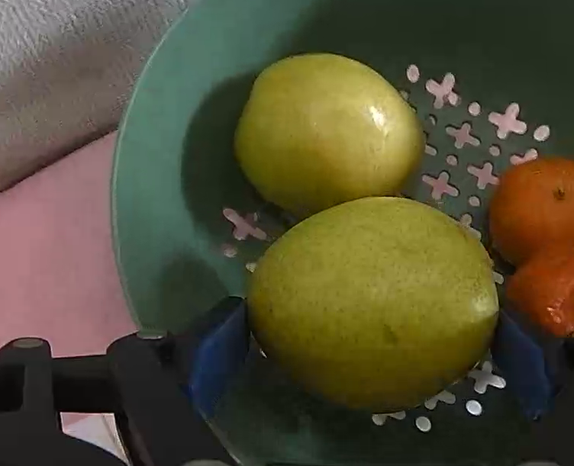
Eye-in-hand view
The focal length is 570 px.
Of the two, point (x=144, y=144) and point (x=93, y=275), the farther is point (x=93, y=275).
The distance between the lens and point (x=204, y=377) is 10.9 cm.
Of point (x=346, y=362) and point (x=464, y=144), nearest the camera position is point (x=346, y=362).
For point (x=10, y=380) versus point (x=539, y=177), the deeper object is point (x=539, y=177).
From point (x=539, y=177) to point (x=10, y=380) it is 17.7 cm.
